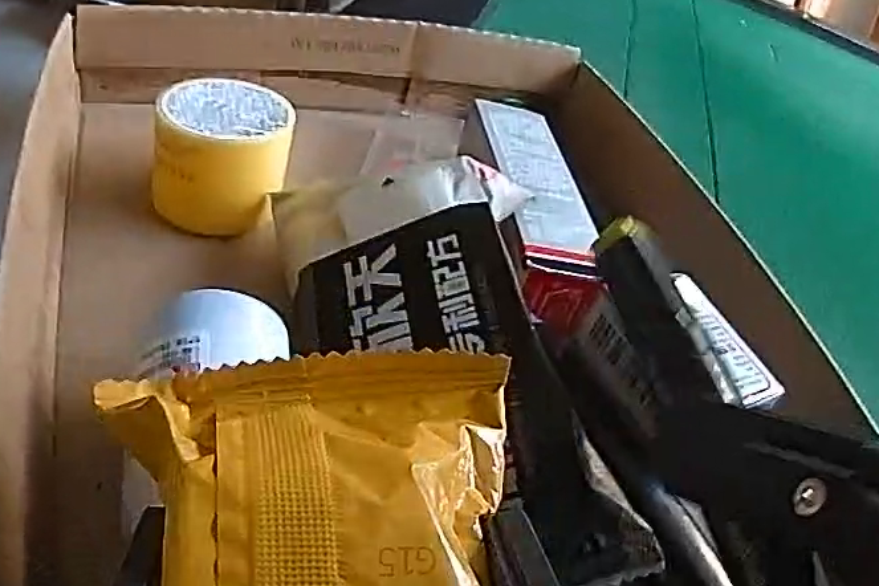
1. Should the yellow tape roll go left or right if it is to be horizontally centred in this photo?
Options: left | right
right
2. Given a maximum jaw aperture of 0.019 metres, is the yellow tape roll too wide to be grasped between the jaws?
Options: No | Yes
Yes
